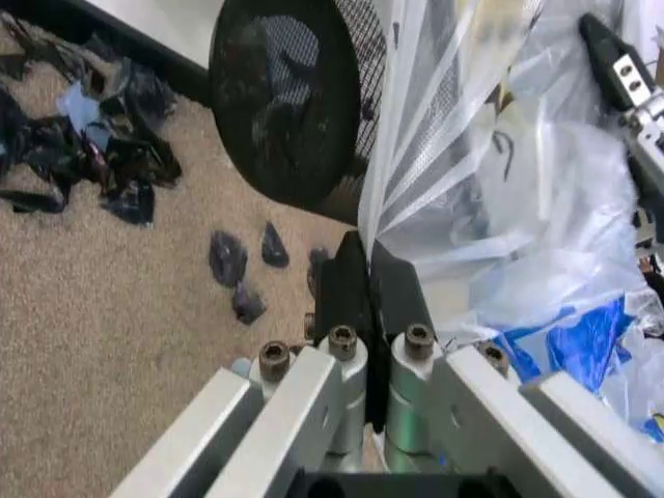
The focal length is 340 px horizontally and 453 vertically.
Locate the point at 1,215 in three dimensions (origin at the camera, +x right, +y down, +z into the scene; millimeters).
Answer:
(-306, -26, 307)

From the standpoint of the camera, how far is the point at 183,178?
458 mm

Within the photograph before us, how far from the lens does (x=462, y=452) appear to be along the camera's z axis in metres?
0.075

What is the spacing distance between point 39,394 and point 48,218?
129mm

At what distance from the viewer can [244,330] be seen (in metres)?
0.467

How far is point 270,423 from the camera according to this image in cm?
6.6

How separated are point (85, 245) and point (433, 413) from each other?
39.4 cm

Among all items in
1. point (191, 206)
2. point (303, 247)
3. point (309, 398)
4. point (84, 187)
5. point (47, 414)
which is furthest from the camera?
point (303, 247)

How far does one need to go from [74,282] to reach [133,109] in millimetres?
181

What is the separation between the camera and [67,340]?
320mm

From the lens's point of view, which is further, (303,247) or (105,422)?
(303,247)

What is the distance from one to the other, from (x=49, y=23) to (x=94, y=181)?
0.459 ft

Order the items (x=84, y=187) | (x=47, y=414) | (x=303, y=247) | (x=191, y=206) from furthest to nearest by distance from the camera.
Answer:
(x=303, y=247), (x=191, y=206), (x=84, y=187), (x=47, y=414)

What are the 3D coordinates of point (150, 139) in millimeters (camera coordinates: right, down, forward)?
(-231, -108, 425)

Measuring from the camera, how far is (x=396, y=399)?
0.090 metres

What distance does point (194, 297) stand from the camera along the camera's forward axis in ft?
1.404

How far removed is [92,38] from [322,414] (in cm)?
47.6

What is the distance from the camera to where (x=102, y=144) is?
0.380 metres

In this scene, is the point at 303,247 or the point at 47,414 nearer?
the point at 47,414

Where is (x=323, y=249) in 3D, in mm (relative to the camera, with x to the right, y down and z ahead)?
(-16, -4, 636)

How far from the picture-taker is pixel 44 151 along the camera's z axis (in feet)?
1.100

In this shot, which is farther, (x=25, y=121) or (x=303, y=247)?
(x=303, y=247)

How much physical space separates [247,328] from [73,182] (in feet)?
0.785
